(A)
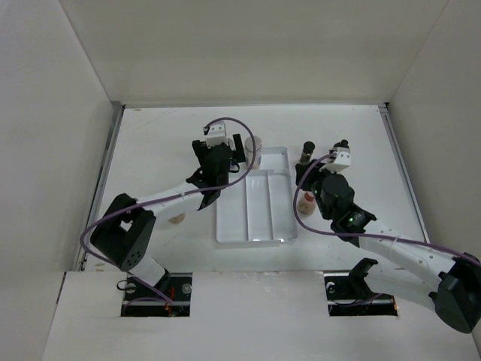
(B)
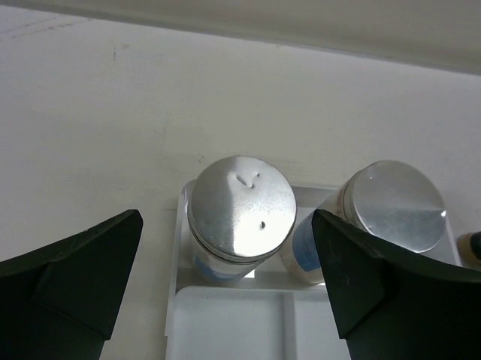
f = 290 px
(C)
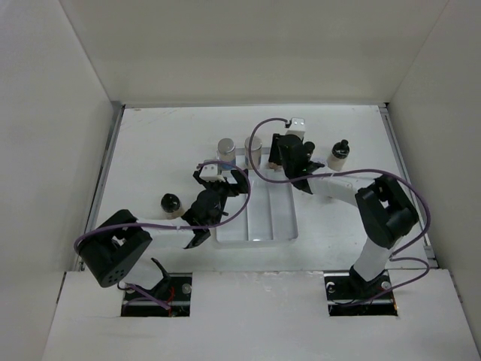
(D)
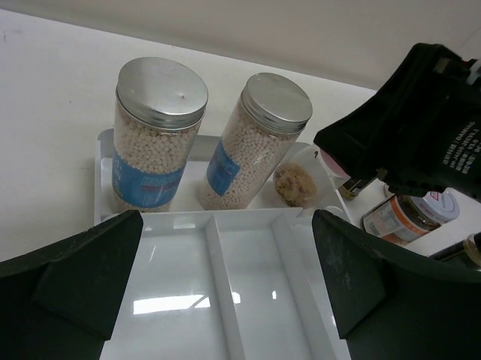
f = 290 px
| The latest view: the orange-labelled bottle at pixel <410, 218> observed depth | 13.2 inches |
